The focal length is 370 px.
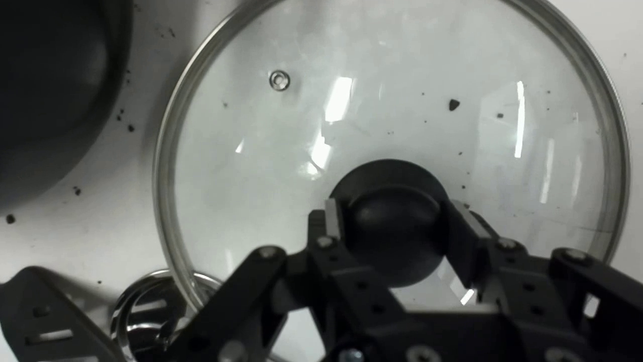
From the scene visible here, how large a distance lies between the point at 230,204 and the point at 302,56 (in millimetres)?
94

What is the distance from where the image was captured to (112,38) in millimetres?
180

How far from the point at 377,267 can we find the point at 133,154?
15.7cm

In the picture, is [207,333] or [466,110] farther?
[466,110]

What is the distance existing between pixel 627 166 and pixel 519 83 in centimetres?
7.3

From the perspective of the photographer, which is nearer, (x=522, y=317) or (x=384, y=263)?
(x=522, y=317)

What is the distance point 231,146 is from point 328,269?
123 millimetres

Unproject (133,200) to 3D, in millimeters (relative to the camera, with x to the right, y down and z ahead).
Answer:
(-117, 12, 226)

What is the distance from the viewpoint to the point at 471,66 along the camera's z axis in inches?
7.64

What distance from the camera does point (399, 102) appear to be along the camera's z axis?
0.658 feet

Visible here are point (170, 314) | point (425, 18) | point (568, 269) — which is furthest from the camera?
point (170, 314)

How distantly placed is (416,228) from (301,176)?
80 mm

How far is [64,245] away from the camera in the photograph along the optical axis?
0.237m

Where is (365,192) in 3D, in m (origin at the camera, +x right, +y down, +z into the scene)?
(0.018, 0.005, 0.163)

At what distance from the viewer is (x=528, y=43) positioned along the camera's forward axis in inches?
7.47

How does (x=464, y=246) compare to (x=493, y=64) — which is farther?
(x=493, y=64)

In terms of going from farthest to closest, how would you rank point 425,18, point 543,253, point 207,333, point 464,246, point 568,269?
point 543,253 → point 425,18 → point 464,246 → point 568,269 → point 207,333

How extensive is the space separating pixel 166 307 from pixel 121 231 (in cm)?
5.7

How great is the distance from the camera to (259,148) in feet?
0.688

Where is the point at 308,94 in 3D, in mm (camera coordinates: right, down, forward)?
(-8, -48, 202)

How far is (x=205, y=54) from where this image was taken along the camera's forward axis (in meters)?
0.197

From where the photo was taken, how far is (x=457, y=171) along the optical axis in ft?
0.683

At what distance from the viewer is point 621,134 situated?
194 mm
